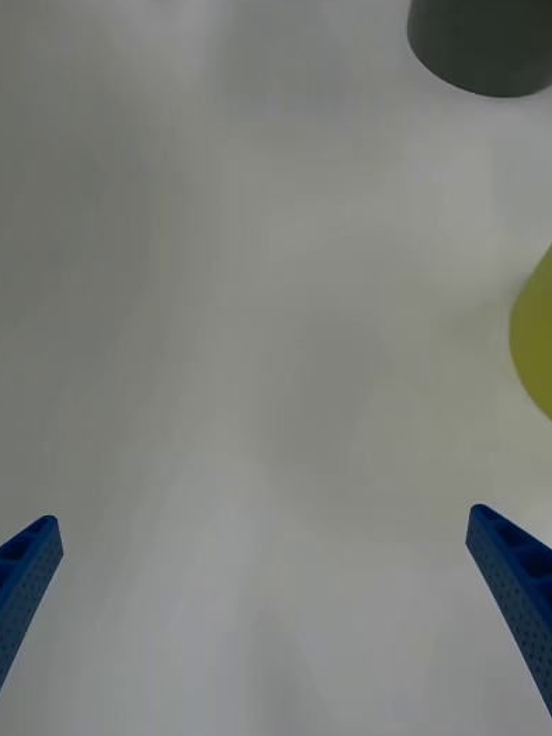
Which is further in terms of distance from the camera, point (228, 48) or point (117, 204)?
point (228, 48)

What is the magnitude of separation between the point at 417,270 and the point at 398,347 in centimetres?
6.9

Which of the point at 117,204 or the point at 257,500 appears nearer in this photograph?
the point at 257,500

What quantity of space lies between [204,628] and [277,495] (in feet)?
0.289

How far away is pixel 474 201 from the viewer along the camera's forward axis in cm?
45.3

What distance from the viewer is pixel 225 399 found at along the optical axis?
373mm

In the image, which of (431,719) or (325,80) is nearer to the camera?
(431,719)

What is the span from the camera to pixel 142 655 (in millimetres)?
307

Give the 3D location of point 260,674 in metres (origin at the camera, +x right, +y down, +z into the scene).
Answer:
(-0.009, 0.172, 0.307)

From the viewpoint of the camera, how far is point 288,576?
33.0cm

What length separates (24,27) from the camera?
1.671 feet

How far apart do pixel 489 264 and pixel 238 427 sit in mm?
233

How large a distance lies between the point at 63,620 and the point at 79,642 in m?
0.015

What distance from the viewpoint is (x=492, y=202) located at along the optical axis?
1.488 ft

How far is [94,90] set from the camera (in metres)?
0.480

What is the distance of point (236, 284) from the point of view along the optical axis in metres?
0.410

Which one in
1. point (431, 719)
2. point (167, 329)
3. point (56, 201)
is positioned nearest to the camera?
point (431, 719)

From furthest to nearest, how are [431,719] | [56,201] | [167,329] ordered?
[56,201] → [167,329] → [431,719]

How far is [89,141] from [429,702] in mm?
473

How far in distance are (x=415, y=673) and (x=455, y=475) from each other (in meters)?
0.121

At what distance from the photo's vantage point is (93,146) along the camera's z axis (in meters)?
0.455

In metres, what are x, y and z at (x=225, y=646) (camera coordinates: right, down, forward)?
(-0.029, 0.159, 0.312)

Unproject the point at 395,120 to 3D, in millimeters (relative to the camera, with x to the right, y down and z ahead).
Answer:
(105, -219, 486)
